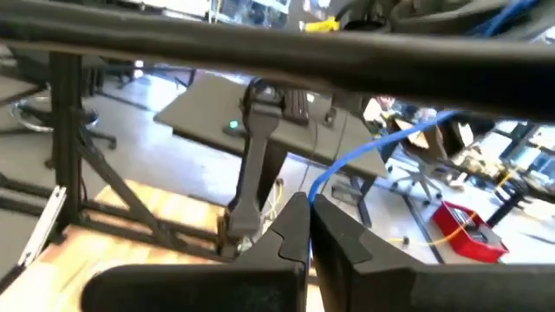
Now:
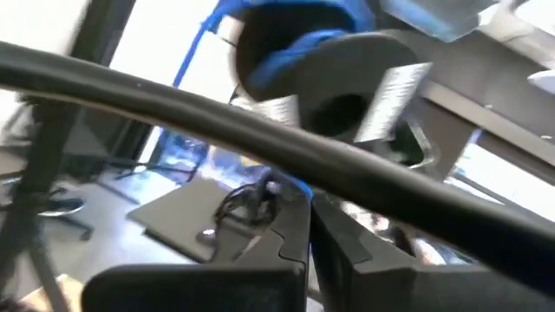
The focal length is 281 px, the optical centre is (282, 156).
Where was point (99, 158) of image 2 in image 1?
[96, 68]
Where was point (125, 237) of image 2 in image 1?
[148, 142]
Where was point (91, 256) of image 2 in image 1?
[123, 162]
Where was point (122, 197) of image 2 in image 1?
[131, 104]
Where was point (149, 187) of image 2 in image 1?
[154, 91]
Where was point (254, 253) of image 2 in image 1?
on the gripper
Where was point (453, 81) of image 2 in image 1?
out of view
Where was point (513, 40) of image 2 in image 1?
out of view
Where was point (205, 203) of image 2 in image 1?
[221, 98]
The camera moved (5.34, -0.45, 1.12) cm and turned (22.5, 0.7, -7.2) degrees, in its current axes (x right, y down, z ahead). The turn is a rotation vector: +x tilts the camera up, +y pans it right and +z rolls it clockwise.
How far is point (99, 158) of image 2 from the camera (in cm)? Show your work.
Same point in image 1: (96, 68)
Lens distortion: small
Corrected for the turn = (96, 68) rotated by (-22.5, -0.7, 7.2) degrees = (107, 159)
Parallax in x = 107 - 99 = 8 px, too small to triangulate
Depth by eye: about 173.6 cm
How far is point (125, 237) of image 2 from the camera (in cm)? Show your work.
Same point in image 1: (148, 142)
Lens distortion: small
Corrected for the turn = (148, 142) rotated by (-22.5, -0.7, 7.2) degrees = (133, 238)
Parallax in x = 133 - 125 = 8 px, too small to triangulate
Depth by eye: about 210.4 cm
